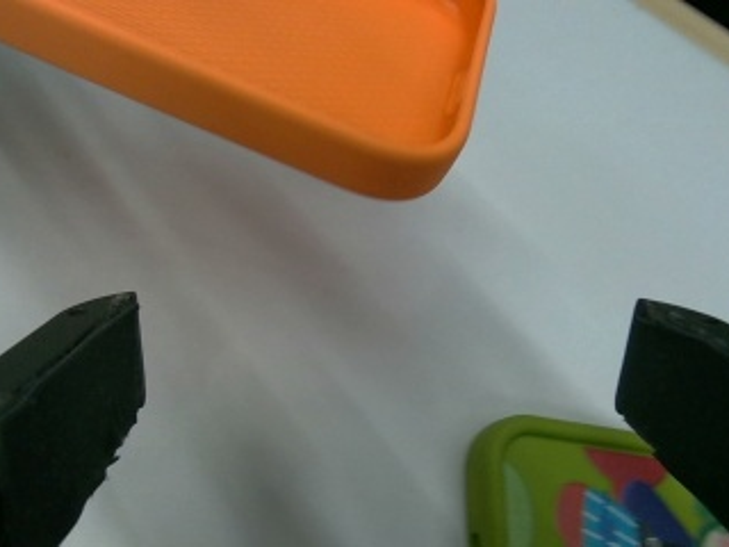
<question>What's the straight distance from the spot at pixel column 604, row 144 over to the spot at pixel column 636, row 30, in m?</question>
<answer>Best guess: 0.113 m.</answer>
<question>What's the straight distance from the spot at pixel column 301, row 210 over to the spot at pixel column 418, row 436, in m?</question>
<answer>Best guess: 0.086 m.</answer>
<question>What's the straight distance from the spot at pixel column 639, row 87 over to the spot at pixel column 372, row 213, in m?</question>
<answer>Best guess: 0.179 m.</answer>
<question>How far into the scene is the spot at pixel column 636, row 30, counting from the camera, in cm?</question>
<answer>About 29.8 cm.</answer>
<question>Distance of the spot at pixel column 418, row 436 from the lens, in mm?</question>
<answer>About 147 mm from the camera.</answer>
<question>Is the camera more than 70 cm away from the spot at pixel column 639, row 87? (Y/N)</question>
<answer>N</answer>
